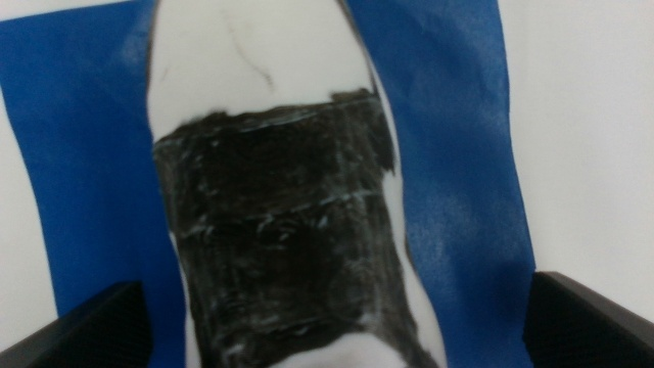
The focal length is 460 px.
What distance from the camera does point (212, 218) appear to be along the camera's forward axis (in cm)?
8.3

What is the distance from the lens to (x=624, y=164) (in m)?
0.12

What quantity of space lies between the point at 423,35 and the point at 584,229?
0.222 ft

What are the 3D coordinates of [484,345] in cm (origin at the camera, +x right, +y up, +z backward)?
(4.5, -4.4, -12.7)

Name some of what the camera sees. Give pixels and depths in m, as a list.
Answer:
- shoe (276, 235): 0.081 m
- mat (449, 153): 0.126 m

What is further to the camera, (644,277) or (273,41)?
(644,277)

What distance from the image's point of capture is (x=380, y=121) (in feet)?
0.36

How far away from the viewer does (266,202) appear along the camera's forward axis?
0.270ft

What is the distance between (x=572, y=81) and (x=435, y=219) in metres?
0.05

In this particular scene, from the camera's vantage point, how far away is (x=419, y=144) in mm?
127

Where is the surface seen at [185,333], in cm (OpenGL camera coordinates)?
(-3.6, -4.0, -12.5)

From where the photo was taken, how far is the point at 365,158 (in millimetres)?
90

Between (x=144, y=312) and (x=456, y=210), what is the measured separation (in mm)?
84

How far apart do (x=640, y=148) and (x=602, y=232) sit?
0.94 inches

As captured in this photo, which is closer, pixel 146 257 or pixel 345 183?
pixel 345 183

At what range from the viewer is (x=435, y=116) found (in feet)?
0.42

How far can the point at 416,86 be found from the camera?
5.09 inches
